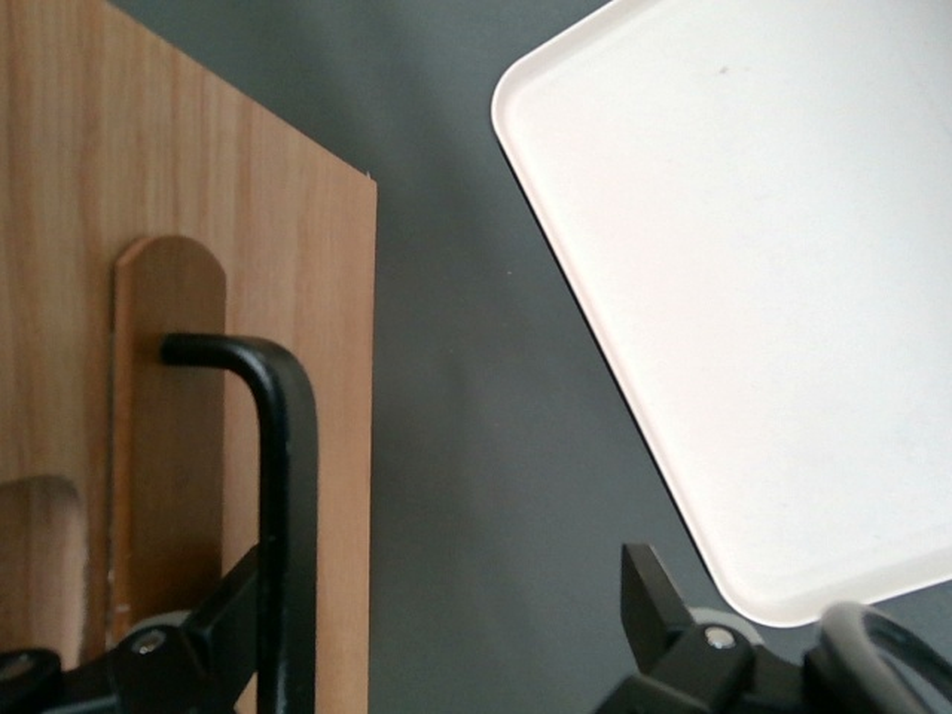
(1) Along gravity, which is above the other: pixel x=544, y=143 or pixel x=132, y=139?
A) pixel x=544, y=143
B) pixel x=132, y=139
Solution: B) pixel x=132, y=139
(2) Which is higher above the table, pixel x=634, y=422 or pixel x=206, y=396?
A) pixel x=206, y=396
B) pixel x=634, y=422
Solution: A) pixel x=206, y=396
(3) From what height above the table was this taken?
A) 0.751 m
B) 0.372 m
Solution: B) 0.372 m
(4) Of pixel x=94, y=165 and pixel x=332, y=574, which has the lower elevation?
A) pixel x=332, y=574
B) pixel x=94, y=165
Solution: A) pixel x=332, y=574
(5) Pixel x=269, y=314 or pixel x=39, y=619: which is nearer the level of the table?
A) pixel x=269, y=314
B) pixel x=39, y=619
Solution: A) pixel x=269, y=314
